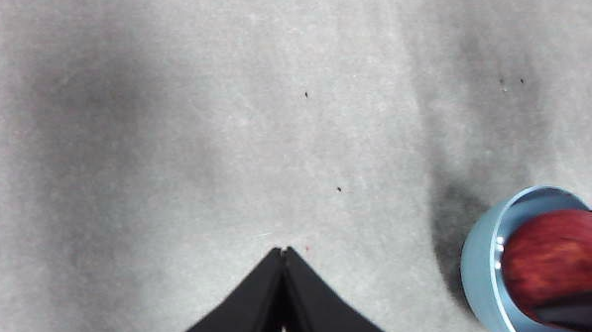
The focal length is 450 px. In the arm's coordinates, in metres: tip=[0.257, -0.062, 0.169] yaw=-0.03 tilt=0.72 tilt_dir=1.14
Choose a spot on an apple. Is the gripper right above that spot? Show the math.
Apple: pixel (546, 257)
Going straight down, the gripper lands at: (197, 295)
Gap right in the picture ≈ 0.203 m
Gap up in the picture ≈ 0.022 m
Picture right, in the arm's axes = (cos(yaw), sin(yaw)) = (cos(-0.03), sin(-0.03)) = (1.000, -0.030)
Picture up, in the arm's axes = (-sin(yaw), cos(yaw)) = (0.030, 1.000)
Move = gap right × picture right + gap up × picture up = 0.203 × (1.000, -0.030) + 0.022 × (0.030, 1.000) = (0.204, 0.016) m
Goal = tip + move = (0.257, -0.062) + (0.204, 0.016) = (0.461, -0.046) m
Length of the move = √(0.204² + 0.016²) = 0.205 m
Lined up (within 0.02 m)? 0.205 ≥ 0.02, so no
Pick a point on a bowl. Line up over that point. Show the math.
Bowl: pixel (491, 303)
Going straight down, the gripper lands at: (197, 295)
Gap right in the picture ≈ 0.176 m
Gap up in the picture ≈ -0.005 m
Picture right, in the arm's axes = (cos(yaw), sin(yaw)) = (cos(-0.03), sin(-0.03)) = (1.000, -0.030)
Picture up, in the arm's axes = (-sin(yaw), cos(yaw)) = (0.030, 1.000)
Move = gap right × picture right + gap up × picture up = 0.176 × (1.000, -0.030) + (-0.005) × (0.030, 1.000) = (0.176, -0.010) m
Goal = tip + move = (0.257, -0.062) + (0.176, -0.010) = (0.433, -0.072) m
Length of the move = √(0.176² + (-0.010)²) = 0.176 m
Lined up to begin with (within 0.02 m)? 0.176 ≥ 0.02, so no
